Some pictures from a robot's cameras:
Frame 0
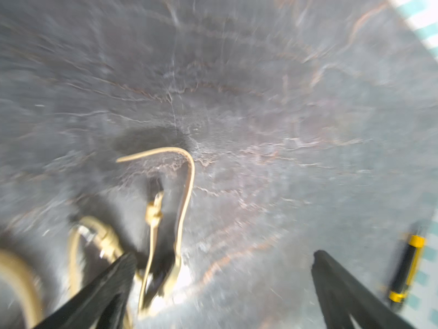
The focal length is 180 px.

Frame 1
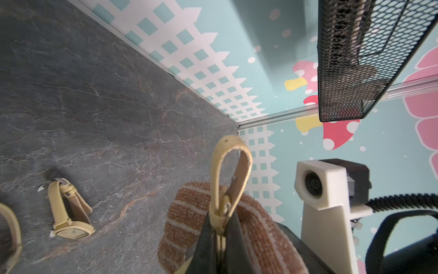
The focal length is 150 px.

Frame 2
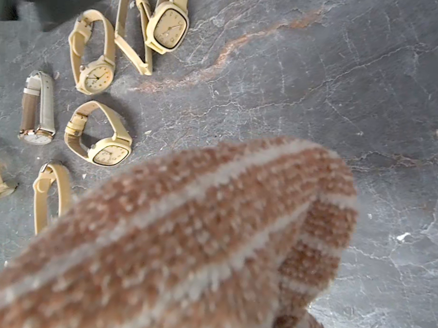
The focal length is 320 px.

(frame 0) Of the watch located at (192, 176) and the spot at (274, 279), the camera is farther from the spot at (274, 279).
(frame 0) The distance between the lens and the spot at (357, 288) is 2.7 in.
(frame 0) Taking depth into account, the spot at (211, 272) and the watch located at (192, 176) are 3.5 in apart.
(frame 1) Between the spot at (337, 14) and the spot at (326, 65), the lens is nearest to the spot at (337, 14).
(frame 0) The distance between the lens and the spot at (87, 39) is 4.1 in.
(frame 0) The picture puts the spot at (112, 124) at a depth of 4.6 in.
